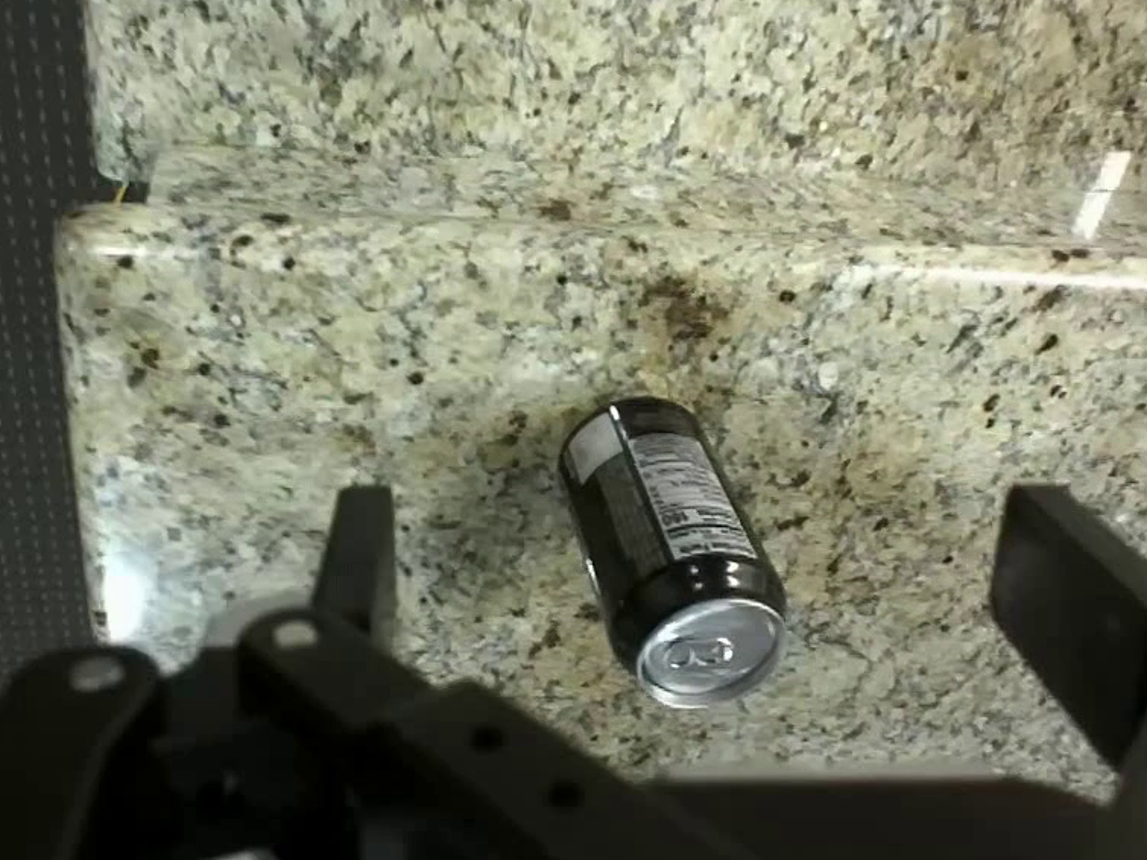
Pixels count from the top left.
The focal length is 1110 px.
longest side of the can @ (687, 582)	0.12 m
lens-to-can @ (687, 582) distance	0.38 m
required jaw opening for the can @ (687, 582)	0.06 m
